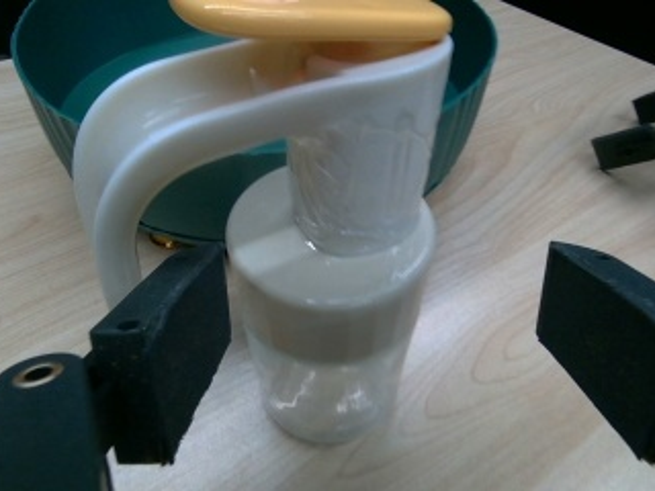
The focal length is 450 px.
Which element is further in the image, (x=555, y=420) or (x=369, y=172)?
(x=555, y=420)

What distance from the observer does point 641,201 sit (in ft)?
0.974

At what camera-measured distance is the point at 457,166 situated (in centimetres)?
31.8

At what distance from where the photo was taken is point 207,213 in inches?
7.98

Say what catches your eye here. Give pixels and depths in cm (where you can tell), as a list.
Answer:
- flat orange cap (316,19)
- bottle (336,338): 12.5 cm
- curved white handle (125,162)

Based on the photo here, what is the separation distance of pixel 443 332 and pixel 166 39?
0.318m

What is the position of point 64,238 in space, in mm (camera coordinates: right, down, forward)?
(-154, -4, 264)

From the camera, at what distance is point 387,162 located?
99 mm

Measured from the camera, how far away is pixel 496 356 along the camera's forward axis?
0.215 metres

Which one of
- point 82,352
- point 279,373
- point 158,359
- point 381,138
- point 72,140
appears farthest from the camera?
point 82,352

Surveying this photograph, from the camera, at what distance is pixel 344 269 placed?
0.118 metres

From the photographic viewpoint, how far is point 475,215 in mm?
284

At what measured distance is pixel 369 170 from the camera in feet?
0.325

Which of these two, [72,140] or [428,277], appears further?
[428,277]

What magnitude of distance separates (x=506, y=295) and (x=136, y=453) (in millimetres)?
213

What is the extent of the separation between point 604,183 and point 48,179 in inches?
15.15

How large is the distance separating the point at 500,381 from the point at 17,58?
27.8cm

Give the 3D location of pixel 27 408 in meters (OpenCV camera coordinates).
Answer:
(-0.037, 0.020, 0.056)
